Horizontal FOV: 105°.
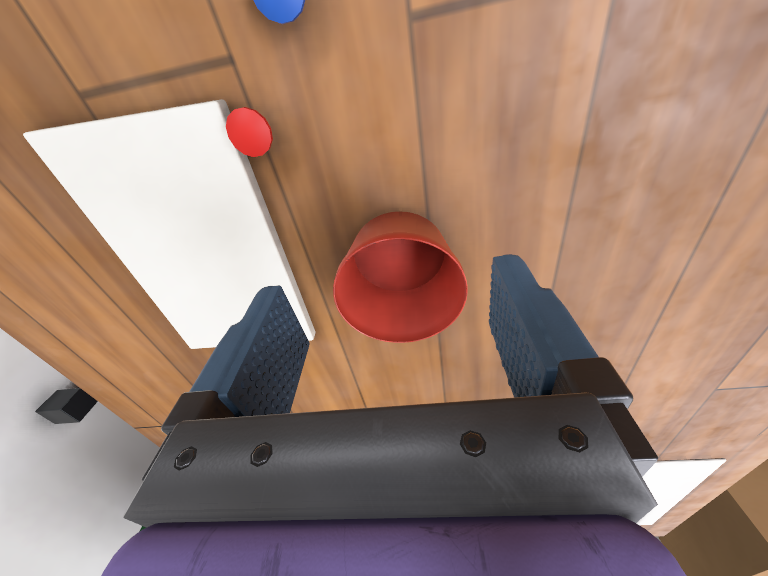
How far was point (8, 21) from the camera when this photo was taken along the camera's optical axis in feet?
0.524

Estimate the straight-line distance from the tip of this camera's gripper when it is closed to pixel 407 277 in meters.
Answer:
0.123

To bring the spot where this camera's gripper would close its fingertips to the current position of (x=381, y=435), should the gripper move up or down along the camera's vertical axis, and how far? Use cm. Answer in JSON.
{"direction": "down", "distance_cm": 2.3}

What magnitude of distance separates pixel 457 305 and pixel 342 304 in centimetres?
8.1

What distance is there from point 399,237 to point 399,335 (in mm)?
87

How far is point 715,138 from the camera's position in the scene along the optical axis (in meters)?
0.183

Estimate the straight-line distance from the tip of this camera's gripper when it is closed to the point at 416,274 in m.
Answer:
0.122

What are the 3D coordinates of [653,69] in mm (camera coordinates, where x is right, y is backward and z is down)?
(148, -164, -120)

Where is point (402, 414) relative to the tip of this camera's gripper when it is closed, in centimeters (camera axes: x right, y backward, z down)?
(0.2, 6.8, 1.9)

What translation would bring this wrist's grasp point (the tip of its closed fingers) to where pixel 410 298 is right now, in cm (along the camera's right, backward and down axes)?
(2.0, -12.1, 0.1)

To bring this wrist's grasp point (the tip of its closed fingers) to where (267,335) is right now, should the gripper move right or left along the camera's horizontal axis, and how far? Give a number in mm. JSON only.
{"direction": "left", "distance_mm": 45}

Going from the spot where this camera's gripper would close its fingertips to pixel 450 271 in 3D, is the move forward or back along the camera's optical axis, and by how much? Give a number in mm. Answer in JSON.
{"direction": "forward", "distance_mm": 92}

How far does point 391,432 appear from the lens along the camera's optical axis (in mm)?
61

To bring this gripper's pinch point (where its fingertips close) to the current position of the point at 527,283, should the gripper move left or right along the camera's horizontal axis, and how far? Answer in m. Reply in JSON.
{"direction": "right", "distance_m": 0.045}

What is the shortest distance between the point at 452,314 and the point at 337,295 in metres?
0.082

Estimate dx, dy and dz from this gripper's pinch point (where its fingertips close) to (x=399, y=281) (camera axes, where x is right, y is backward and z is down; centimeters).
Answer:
(1.1, -12.3, -1.3)

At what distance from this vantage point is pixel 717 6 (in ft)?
0.485

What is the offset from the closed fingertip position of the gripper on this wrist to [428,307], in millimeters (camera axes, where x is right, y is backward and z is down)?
(33, -105, 8)

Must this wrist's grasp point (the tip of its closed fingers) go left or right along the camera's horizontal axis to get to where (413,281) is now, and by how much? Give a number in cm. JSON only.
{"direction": "right", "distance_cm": 2.3}

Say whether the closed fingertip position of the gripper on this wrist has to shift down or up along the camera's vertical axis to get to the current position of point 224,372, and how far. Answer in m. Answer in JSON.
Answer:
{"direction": "down", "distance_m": 0.018}
